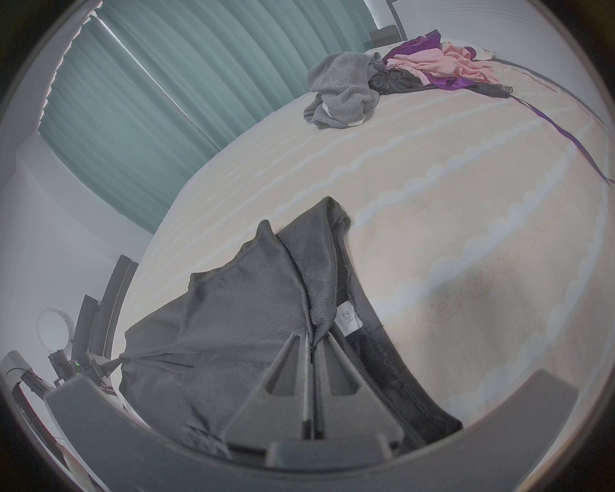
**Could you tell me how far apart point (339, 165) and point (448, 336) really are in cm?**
20

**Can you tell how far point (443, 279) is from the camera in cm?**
9

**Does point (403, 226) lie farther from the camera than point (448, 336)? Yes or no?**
yes

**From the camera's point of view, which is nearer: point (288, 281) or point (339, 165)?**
point (288, 281)

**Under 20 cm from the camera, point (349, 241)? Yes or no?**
yes

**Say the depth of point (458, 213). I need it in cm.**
10

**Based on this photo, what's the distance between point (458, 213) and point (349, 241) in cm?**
9

